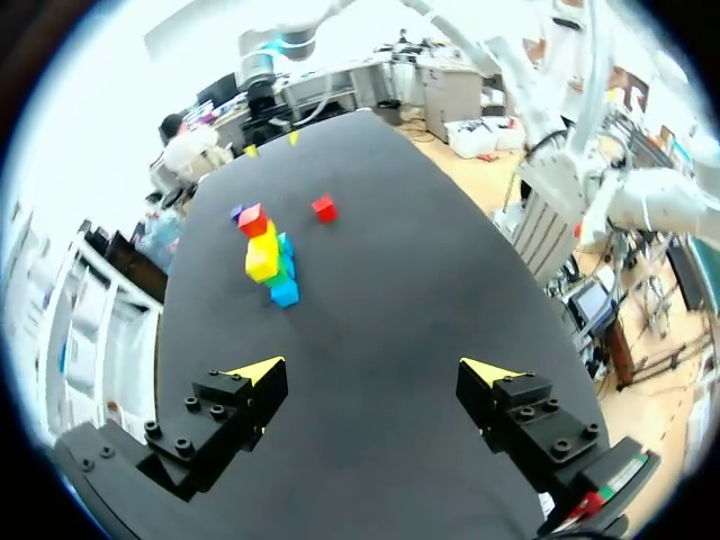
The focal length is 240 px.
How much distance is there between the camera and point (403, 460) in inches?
8.01

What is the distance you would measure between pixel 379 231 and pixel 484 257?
171mm

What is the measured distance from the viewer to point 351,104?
7.785 ft

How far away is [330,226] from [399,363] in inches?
10.24

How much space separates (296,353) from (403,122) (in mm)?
2630

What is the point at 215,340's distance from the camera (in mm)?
322

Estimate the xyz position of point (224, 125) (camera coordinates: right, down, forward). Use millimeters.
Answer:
(-1643, -1690, 1882)

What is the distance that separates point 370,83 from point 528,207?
8.891 ft

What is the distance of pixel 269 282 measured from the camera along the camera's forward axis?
30.4 centimetres

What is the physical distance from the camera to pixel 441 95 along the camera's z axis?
1.475 m

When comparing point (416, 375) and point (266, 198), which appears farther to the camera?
point (266, 198)

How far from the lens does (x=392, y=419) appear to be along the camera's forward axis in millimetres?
234

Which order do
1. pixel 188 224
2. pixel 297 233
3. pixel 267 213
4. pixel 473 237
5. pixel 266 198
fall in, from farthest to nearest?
1. pixel 188 224
2. pixel 266 198
3. pixel 267 213
4. pixel 297 233
5. pixel 473 237

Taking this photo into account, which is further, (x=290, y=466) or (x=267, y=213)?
(x=267, y=213)

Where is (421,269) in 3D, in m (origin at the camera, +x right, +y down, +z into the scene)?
(0.072, -0.009, 0.333)

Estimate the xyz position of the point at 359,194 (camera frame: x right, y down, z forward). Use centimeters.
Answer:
(-2.2, -16.0, 44.4)

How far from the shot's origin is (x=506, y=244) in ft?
1.080

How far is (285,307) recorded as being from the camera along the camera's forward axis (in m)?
0.335

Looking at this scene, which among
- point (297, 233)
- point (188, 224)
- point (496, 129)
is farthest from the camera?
point (496, 129)

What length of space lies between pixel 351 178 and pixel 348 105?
2.696 meters

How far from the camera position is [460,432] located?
8.26 inches

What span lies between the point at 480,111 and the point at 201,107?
294.2 centimetres

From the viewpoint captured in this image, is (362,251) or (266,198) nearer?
(362,251)
